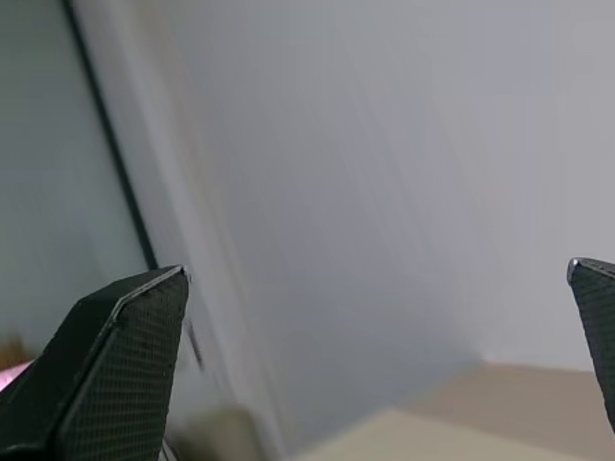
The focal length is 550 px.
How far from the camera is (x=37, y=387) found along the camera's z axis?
6.1 cm

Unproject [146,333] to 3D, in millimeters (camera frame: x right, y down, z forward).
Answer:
(-23, 15, 79)

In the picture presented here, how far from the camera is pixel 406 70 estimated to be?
81.4 centimetres

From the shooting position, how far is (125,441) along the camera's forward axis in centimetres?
7.1

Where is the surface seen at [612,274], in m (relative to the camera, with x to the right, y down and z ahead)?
(0.049, 0.007, 0.084)

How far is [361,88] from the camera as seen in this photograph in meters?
0.892

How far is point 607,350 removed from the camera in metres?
0.087

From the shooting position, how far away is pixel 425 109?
2.629ft

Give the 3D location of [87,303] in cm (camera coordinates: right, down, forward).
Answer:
(-3.0, 1.0, 7.4)

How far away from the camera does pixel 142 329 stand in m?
0.078

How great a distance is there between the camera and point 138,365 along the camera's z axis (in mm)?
76

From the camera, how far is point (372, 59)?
33.93 inches
